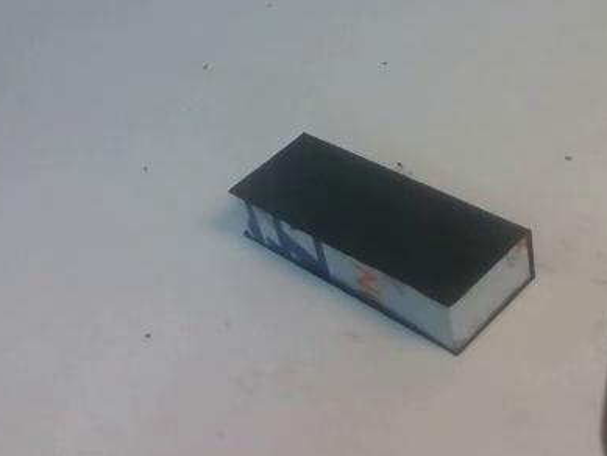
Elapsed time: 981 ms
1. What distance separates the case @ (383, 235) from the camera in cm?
51.0cm
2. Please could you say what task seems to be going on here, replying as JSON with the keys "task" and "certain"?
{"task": "possibly approaching or inspecting the dark-topped rectangular object; no action is clearly visible", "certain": false}
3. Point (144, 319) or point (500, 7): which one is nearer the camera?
Point (144, 319)
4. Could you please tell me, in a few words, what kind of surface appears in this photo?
A pale, speckled flat surface
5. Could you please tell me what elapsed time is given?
The elapsed time given is 981 ms.
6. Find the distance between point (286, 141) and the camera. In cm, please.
66.2cm
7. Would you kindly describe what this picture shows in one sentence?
A rectangular, book-like object with a black top and pale sides bearing blue and orange markings lies on a light surface dotted with small dark specks.
